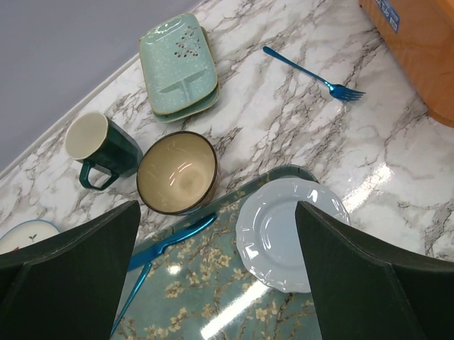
(1) Say someone nudges the dark green mug straight toward the middle of the picture. Would it slide left or right?
[1] left
[2] right
Solution: [2] right
(2) Which direction in the picture, right or left, would the dark green mug travel if it were pushed directly toward the gripper?
[1] right
[2] left
Solution: [1] right
